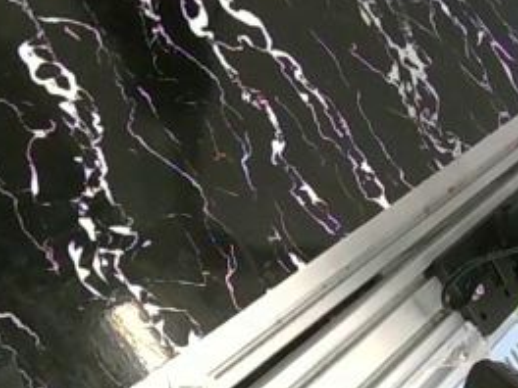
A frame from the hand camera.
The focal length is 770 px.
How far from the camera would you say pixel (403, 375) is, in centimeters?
Depth: 51 cm.

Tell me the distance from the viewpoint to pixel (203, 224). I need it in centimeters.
I'd say 47 cm.

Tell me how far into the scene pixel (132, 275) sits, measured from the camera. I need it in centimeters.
About 43 cm.

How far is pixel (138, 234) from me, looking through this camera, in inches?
The depth is 18 in.

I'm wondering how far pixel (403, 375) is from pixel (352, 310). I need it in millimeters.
My estimate is 56 mm.

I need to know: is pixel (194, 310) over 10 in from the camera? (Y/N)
Y.

